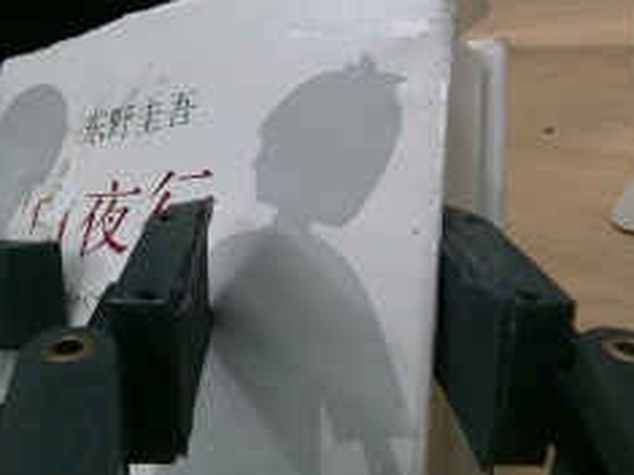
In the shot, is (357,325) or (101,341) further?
(357,325)

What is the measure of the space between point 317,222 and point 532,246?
159mm

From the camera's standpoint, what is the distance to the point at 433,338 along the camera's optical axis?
0.08 meters

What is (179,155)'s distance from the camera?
11.3 centimetres

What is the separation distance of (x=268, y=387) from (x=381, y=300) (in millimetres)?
22

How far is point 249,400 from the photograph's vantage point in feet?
0.30

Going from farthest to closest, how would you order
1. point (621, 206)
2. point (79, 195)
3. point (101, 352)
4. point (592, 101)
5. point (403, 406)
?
point (592, 101) → point (621, 206) → point (79, 195) → point (403, 406) → point (101, 352)

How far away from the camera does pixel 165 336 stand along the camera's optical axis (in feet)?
0.21

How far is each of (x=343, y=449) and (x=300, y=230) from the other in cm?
3.3

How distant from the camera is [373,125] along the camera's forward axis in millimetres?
92

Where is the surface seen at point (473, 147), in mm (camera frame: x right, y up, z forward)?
(26, 15, 101)

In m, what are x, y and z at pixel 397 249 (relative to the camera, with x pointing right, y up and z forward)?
(0.011, -0.002, 0.085)

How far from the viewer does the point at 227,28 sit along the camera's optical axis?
11.7 centimetres

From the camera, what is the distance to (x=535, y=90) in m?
0.31

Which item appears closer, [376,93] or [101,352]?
[101,352]

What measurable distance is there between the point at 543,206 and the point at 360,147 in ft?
0.57

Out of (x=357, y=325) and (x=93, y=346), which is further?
(x=357, y=325)

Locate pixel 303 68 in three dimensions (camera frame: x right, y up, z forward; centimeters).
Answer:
(-0.2, 3.0, 10.2)

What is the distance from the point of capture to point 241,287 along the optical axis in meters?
0.10

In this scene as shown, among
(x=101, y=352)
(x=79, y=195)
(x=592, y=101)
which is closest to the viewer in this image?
(x=101, y=352)

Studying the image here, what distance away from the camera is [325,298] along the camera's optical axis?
0.09 m

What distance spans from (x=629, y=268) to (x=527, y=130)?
102mm

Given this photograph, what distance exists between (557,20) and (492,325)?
35.2 centimetres
